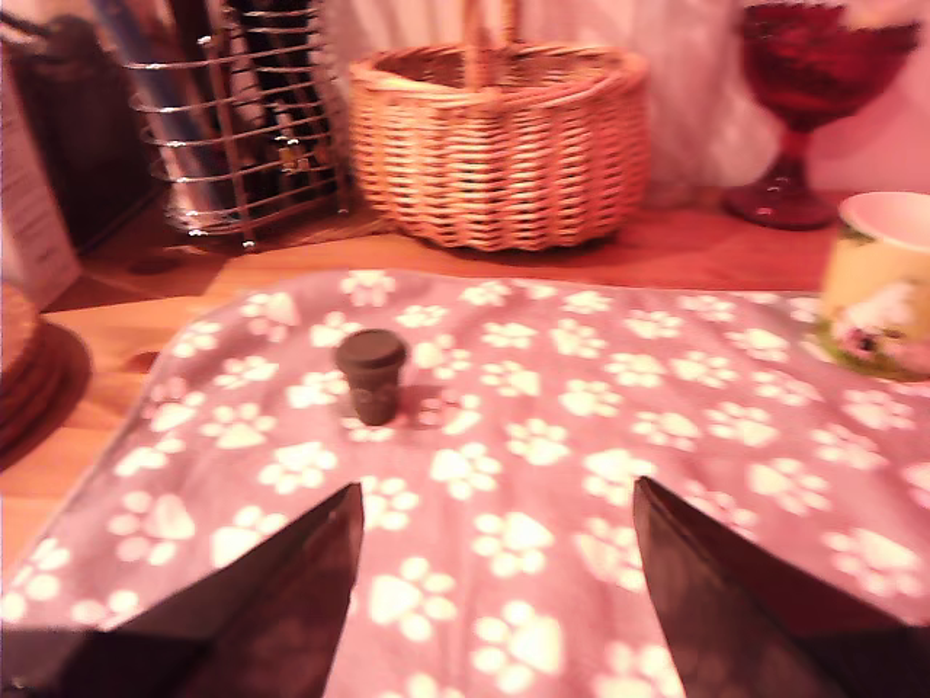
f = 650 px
[INFO] the coffee capsule length: 4.6 cm
[INFO] estimated width of the coffee capsule: 2.7 cm
[INFO] distance from the paw-print cloth at (581, 438) to the wicker basket at (502, 138): 20.5 cm
[INFO] distant one of the coffee capsule, the wicker basket: the wicker basket
[INFO] true distance the coffee cup at (879, 284) to the coffee capsule at (371, 372): 26.1 cm
